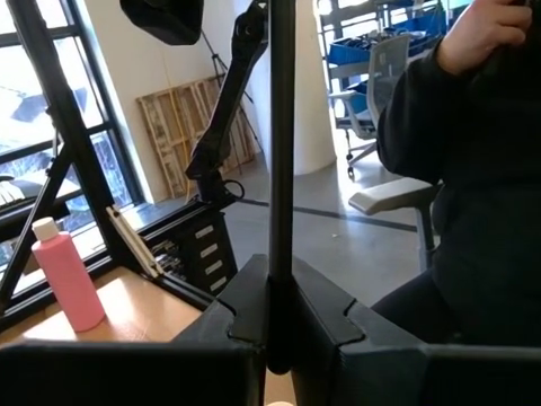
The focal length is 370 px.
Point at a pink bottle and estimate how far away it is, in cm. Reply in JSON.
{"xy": [55, 252], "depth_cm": 46.9}
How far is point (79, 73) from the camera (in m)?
3.32
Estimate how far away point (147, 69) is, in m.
3.37
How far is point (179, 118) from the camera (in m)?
3.61
